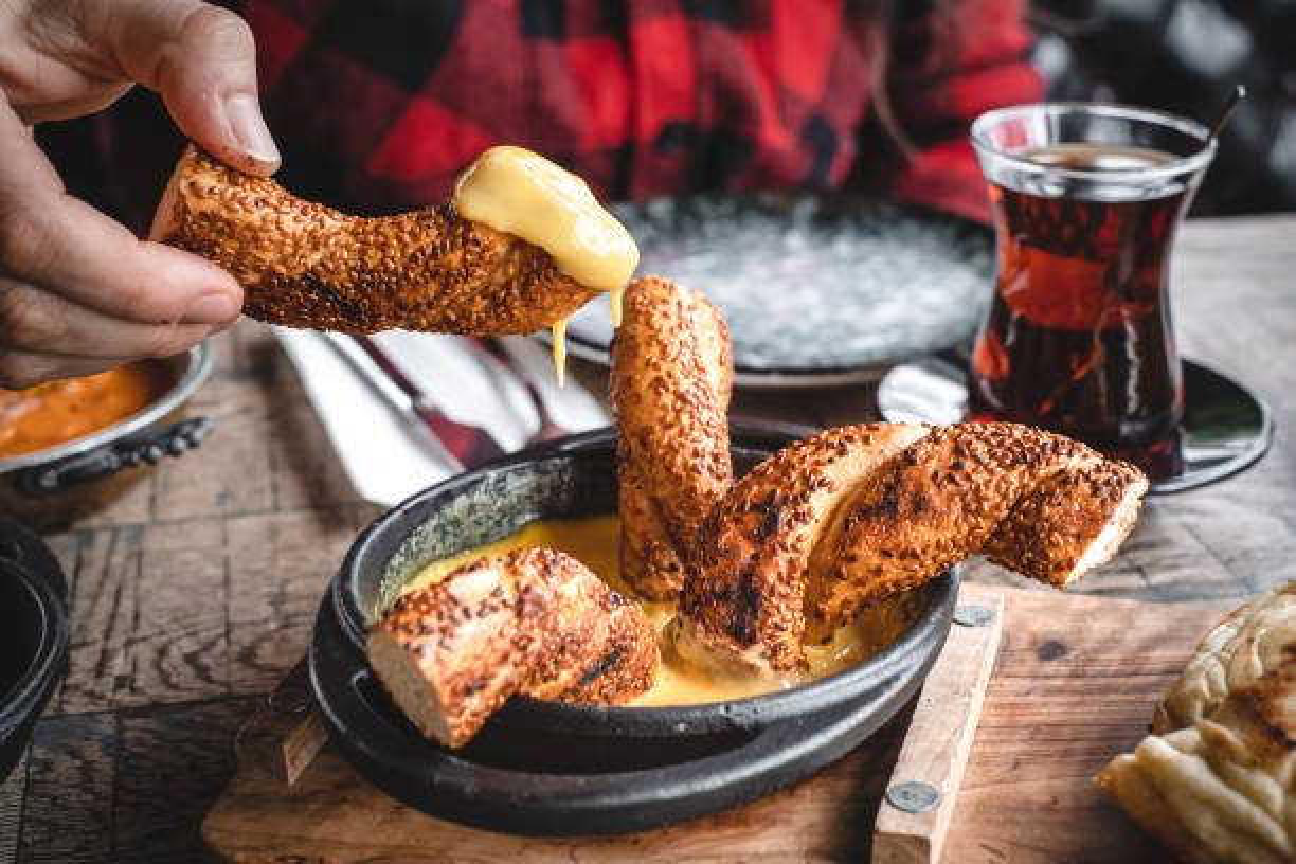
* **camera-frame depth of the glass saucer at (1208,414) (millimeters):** 582
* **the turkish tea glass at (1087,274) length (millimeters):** 104
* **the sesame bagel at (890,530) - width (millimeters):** 40
